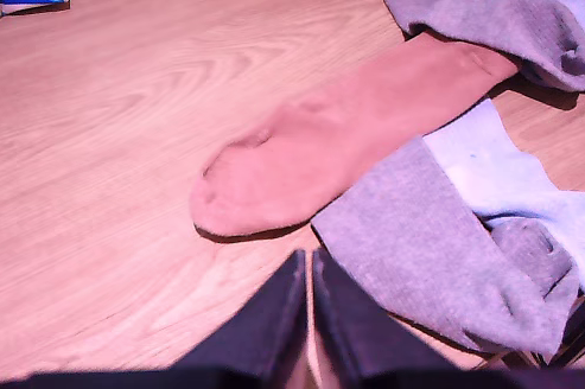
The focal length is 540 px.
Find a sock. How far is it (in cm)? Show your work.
Position in the image: (402, 231)
Opposite edges: (352, 187), (561, 337)
Size in pixels = √((561 - 352)² + (337 - 187)²) = 257 px
Physical size ≈ 13.8 cm
Distance from the camera = focal length · physical size / size in pixels = 540 · 13.8 / 257 = 29.0 cm
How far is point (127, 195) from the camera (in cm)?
34.4
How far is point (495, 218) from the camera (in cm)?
31.4
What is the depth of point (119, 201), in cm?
34.1
